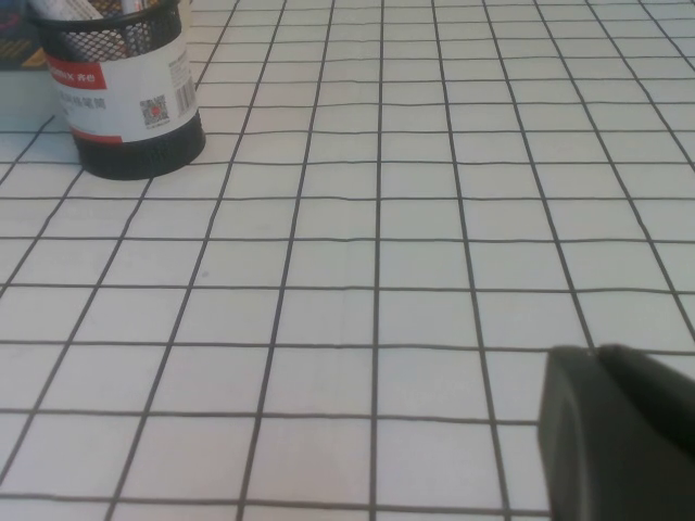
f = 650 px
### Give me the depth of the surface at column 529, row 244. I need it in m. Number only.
0.352

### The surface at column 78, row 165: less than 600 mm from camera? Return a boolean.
true

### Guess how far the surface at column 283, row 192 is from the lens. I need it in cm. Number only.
40.2

